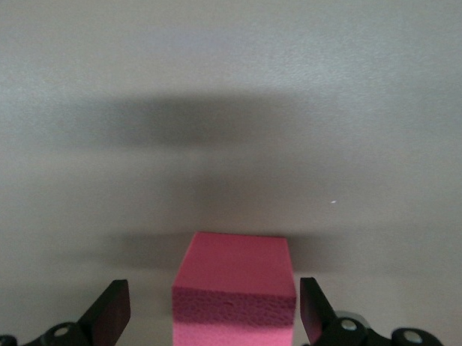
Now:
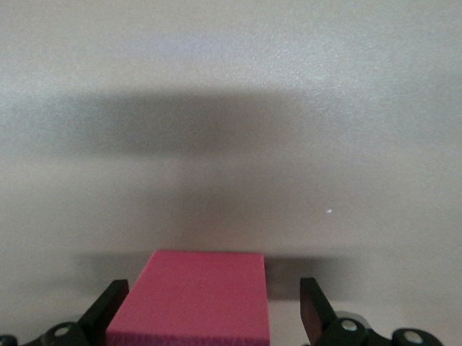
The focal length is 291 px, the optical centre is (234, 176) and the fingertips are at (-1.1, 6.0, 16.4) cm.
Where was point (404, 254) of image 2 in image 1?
[401, 235]
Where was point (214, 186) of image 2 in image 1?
[231, 175]
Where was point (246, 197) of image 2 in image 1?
[259, 185]
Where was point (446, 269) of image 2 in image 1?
[439, 248]
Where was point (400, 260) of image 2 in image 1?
[398, 241]
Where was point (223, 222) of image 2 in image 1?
[240, 206]
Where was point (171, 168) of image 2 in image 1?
[192, 159]
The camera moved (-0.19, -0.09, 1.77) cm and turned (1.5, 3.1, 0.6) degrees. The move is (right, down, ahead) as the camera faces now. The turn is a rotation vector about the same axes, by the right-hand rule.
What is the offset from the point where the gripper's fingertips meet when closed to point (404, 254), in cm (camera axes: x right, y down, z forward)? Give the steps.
In image 1: (401, 235)
Lens distortion: small
Corrected for the turn = (401, 235) rotated by (-1.5, -3.1, -0.6) degrees = (382, 240)
Parallax in x = 382 - 404 = -22 px
Pixels from centre = 382 - 234 = 148 px
Depth = (focal length * move right - pixels from centre * move ahead) / parallax = (291 * (-0.19) - 148 * 1.77) / (-22) = (-55.29 - 261.96) / (-22) = -317.25 / (-22) = 14.4 cm
Right of the camera = (x - centre x) * depth / focal length = (404 - 234) * 14.4 / 291 = 8.4 cm
Down from the camera = (y - centre y) * depth / focal length = (254 - 176) * 14.4 / 291 = 3.9 cm
From the fingertips = (right, down, depth) - fingertips = (8.4, 3.9, 14.4) - (-1.1, 6.0, 16.4) = (9.5, -2.1, -2.0) cm
If I closed now, would that point be between the fingertips? no
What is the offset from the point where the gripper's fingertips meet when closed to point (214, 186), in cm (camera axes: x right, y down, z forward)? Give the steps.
In image 1: (231, 175)
Lens distortion: small
Corrected for the turn = (231, 175) rotated by (-1.5, -3.1, -0.6) degrees = (215, 183)
Parallax in y = 183 - 186 = -3 px, too small to triangulate
Depth ≈ 14.6 cm
Right of the camera = (x - centre x) * depth / focal length = (214 - 234) * 14.6 / 291 = -1.0 cm
Down from the camera = (y - centre y) * depth / focal length = (186 - 176) * 14.6 / 291 = 0.5 cm
From the fingertips = (right, down, depth) - fingertips = (-1.0, 0.5, 14.6) - (-1.1, 6.0, 16.4) = (0.1, -5.5, -1.8) cm
If I closed now, would that point be between the fingertips? no
